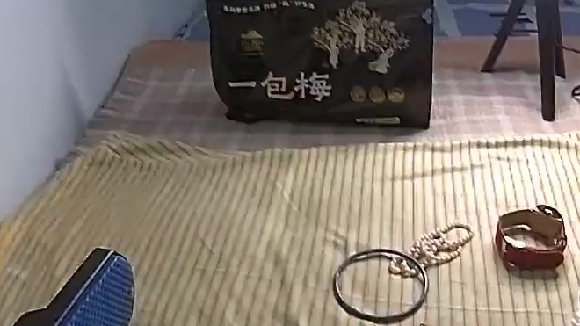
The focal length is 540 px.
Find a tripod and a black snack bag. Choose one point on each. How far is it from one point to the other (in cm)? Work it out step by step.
Tripod: pixel (547, 15), depth ≈ 58.5 cm
Black snack bag: pixel (322, 61), depth ≈ 56.5 cm
Offset across the image ≈ 26.0 cm
Depth offset = 58.5 - 56.5 = 2.0 cm
Total distance = √(offset across the image² + depth offset²) = √(26.0² + 2.0²) = 26.1 cm
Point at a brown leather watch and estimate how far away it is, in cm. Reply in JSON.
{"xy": [532, 237], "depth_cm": 43.1}
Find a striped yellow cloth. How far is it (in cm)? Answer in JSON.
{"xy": [192, 218], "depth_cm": 45.8}
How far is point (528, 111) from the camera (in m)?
0.608
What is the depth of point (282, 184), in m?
0.501
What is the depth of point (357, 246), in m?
0.433
